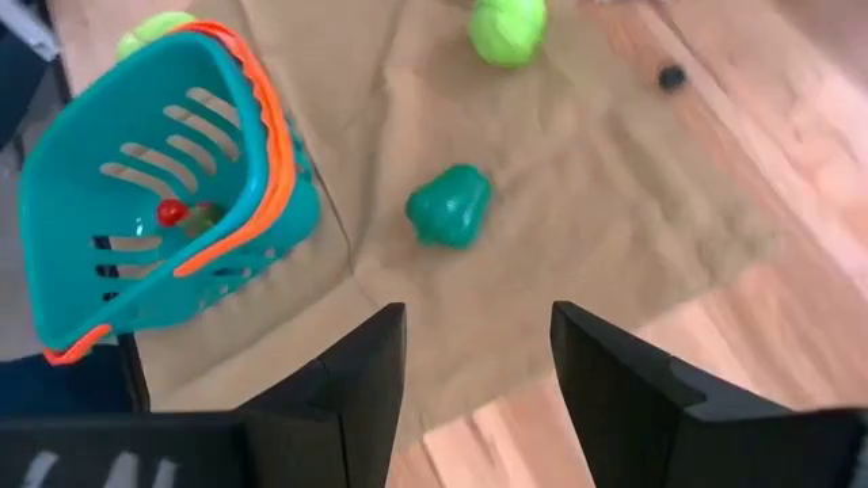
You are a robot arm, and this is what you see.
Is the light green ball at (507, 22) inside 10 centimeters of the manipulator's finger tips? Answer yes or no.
No.
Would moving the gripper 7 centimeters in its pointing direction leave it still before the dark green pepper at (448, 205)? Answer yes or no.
Yes.
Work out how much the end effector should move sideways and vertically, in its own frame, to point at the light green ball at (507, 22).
Right by 3.1 centimeters / up by 8.9 centimeters.
